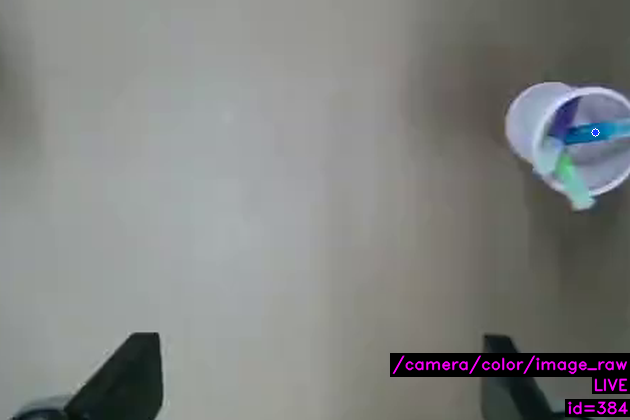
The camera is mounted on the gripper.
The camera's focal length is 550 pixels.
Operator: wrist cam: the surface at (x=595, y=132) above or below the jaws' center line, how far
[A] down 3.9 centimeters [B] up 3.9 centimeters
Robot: B
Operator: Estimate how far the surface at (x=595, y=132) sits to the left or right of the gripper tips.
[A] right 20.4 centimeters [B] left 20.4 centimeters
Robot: A
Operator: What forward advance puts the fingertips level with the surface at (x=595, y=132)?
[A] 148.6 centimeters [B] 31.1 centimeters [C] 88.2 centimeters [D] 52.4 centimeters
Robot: B
